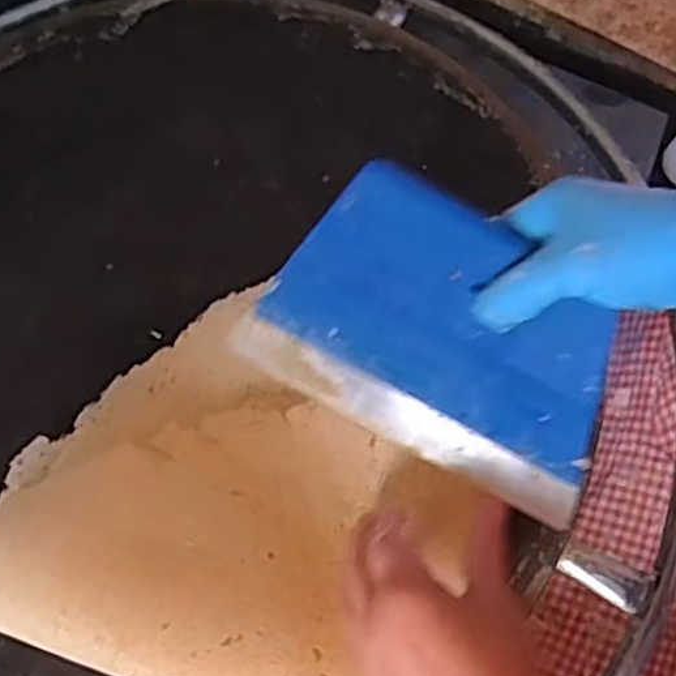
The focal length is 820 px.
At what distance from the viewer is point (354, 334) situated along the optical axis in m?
0.420

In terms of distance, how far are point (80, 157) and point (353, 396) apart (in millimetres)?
320

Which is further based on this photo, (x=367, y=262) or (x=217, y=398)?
(x=217, y=398)

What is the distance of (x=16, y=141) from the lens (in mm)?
634

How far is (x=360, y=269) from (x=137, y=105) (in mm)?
297

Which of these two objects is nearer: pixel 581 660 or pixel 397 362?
pixel 397 362

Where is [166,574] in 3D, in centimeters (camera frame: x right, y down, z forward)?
(-8.8, 12.4, 44.2)

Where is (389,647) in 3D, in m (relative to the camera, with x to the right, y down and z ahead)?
(0.024, 0.139, 0.367)

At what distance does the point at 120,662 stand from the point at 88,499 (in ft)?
0.283

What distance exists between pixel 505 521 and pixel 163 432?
0.215 m

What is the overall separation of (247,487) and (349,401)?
9.4 centimetres

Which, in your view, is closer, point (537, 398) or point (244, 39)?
point (537, 398)

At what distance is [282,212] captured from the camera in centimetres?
56.5

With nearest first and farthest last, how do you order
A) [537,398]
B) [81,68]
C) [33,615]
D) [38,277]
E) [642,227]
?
[642,227] < [537,398] < [33,615] < [38,277] < [81,68]

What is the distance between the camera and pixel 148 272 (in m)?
0.578

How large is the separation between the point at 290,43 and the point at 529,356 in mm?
357

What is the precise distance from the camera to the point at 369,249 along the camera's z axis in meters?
0.414

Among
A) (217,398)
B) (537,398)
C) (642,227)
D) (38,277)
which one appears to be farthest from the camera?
(38,277)

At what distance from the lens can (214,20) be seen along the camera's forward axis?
0.649 meters

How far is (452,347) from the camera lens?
0.407m

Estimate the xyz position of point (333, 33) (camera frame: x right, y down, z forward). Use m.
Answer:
(-0.001, -0.233, 0.630)

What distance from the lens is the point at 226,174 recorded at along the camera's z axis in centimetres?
59.4

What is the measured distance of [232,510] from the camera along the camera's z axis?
0.469 meters
